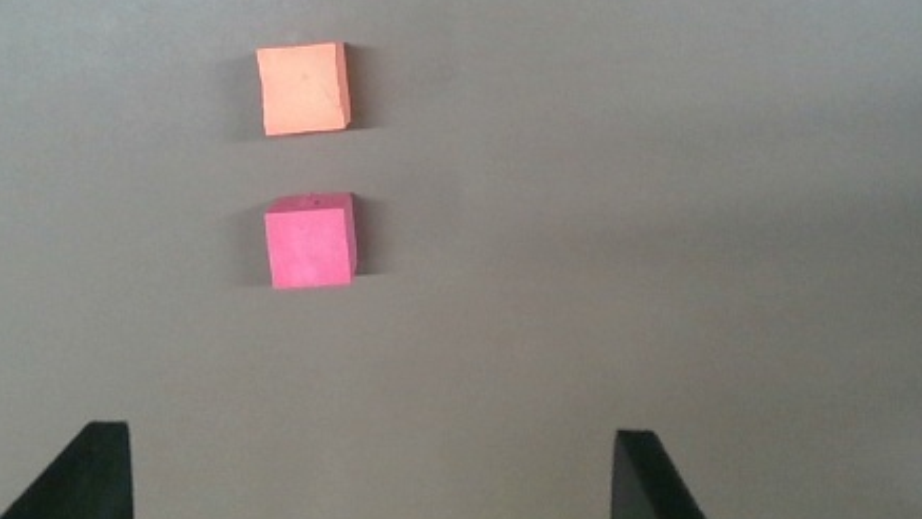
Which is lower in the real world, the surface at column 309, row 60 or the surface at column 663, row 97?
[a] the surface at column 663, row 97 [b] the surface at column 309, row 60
a

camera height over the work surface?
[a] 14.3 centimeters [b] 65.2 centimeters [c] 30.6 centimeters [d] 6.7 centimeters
b

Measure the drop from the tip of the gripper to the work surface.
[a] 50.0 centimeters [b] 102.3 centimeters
a

